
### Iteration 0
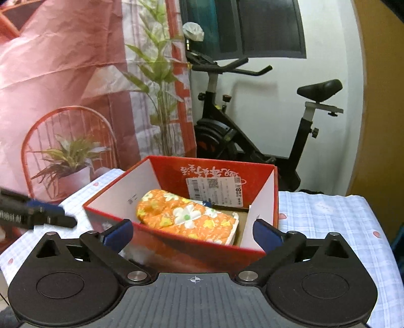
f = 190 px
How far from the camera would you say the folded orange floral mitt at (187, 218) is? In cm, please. ~35.8 centimeters.
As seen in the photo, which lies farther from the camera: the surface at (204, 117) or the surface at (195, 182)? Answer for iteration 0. The surface at (204, 117).

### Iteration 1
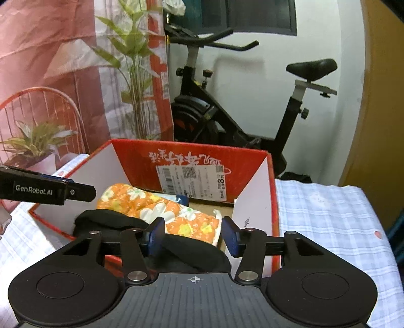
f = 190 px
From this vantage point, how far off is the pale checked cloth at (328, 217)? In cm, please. ~31.5 centimeters.
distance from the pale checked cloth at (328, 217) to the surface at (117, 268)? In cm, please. ~38.8 centimeters.
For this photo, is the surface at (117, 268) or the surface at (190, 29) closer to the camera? The surface at (117, 268).
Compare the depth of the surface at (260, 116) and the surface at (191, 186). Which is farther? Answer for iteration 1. The surface at (260, 116).
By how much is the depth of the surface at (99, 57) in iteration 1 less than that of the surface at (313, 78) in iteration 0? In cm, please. 31.4 centimeters.
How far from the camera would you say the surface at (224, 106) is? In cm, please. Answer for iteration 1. ~119.3 centimeters.
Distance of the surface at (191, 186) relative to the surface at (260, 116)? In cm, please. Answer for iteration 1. ~94.7 centimeters.
